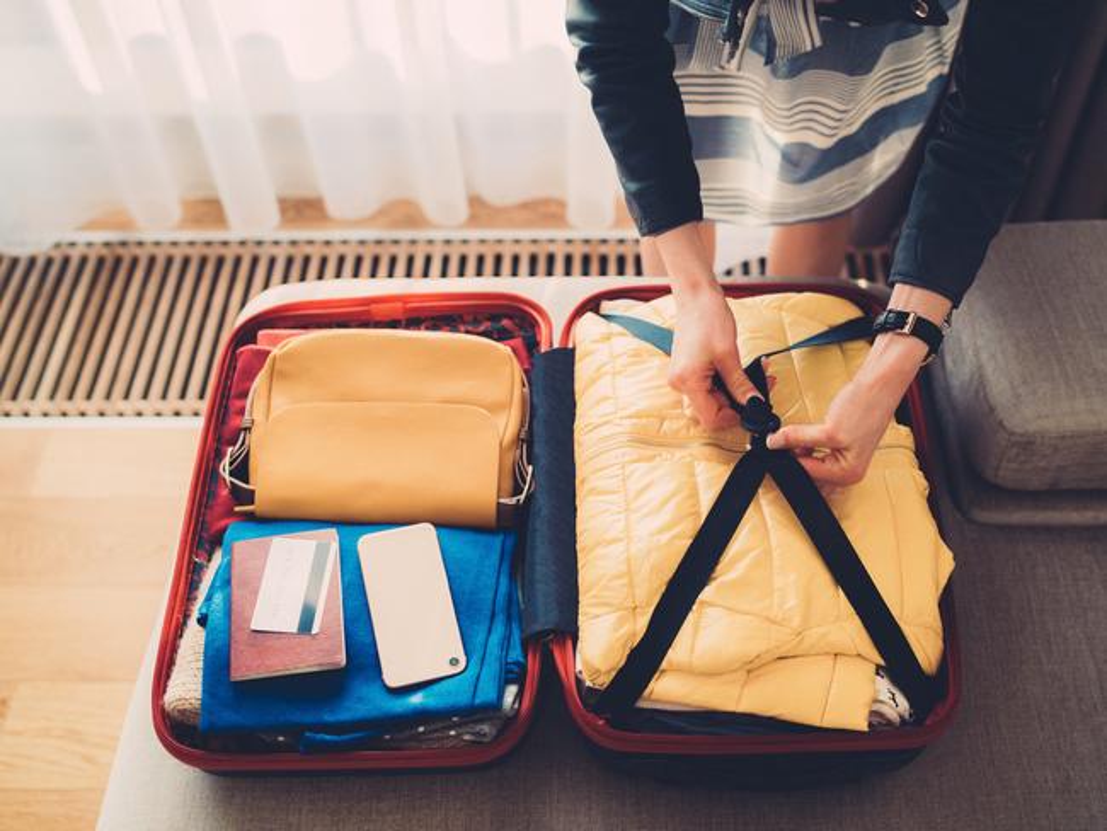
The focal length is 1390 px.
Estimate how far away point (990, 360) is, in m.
1.221
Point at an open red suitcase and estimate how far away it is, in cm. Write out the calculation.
Pixel: (540, 636)
Opposite edges: (200, 458), (935, 738)
Span in pixels = sqrt((935 - 200)^2 + (738 - 458)^2) = 787 px
Actual span: about 61.7 cm
Depth = focal length * actual span / span in pixels = 1390 * 61.7 / 787 = 109.0 cm
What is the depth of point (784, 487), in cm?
110.1
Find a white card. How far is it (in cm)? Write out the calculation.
Pixel: (293, 586)
Opposite edges: (276, 630), (312, 540)
Span in pixels = sqrt((312 - 276)^2 + (630 - 540)^2) = 97 px
Actual span: about 7.8 cm
Depth = focal length * actual span / span in pixels = 1390 * 7.8 / 97 = 111.8 cm
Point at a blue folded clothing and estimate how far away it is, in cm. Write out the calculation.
Pixel: (363, 664)
Opposite edges: (203, 685), (516, 610)
Span in pixels = sqrt((516 - 203)^2 + (685 - 610)^2) = 322 px
Actual span: about 25.2 cm
Depth = focal length * actual span / span in pixels = 1390 * 25.2 / 322 = 108.8 cm
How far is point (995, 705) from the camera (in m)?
1.140
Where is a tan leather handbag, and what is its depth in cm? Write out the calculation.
Pixel: (387, 428)
Opposite edges: (240, 435), (523, 428)
Span in pixels = sqrt((523 - 240)^2 + (435 - 428)^2) = 283 px
Actual span: about 24.4 cm
Depth = focal length * actual span / span in pixels = 1390 * 24.4 / 283 = 119.8 cm
